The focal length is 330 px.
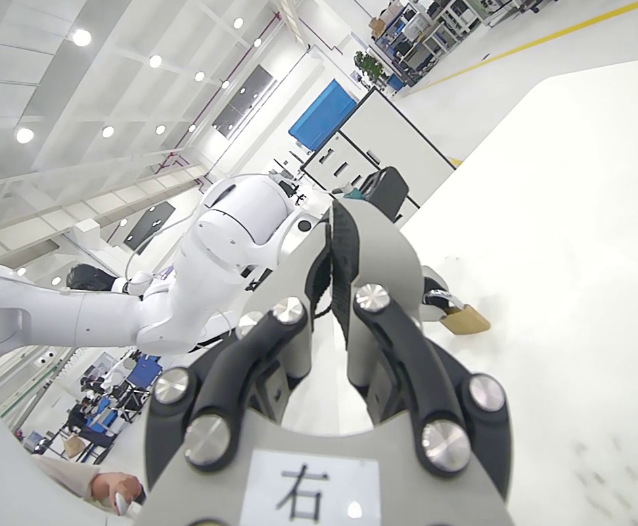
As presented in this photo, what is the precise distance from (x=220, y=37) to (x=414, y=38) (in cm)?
343.9

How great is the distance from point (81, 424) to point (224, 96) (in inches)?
241.01

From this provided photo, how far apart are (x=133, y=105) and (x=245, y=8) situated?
2597 millimetres

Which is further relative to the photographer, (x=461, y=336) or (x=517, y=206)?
(x=517, y=206)

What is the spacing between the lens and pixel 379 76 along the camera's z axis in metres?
5.660

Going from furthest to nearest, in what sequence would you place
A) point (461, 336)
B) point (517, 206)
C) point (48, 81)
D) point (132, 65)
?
point (132, 65), point (48, 81), point (517, 206), point (461, 336)

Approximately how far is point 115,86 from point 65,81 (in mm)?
787

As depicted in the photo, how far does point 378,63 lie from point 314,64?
1.208m

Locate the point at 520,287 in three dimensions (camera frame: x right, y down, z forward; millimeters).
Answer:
(201, 24, 319)

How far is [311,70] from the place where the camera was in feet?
18.492

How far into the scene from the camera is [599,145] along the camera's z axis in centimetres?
33.2

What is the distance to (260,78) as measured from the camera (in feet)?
18.815

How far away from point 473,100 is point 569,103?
131.38 inches

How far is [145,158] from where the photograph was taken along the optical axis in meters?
5.802

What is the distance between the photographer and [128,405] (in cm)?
526.6

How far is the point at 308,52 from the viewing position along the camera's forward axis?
5.635 metres

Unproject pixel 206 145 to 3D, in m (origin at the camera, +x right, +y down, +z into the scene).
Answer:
(-2.212, -2.331, 6.086)

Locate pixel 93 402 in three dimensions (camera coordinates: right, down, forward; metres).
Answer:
(-3.535, 2.221, 5.057)

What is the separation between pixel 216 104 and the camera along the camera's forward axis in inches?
229.57

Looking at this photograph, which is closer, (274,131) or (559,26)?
(559,26)

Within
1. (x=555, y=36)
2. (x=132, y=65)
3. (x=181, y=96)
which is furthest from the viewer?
(x=181, y=96)

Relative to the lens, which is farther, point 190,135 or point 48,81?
point 190,135

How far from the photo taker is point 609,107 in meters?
0.347
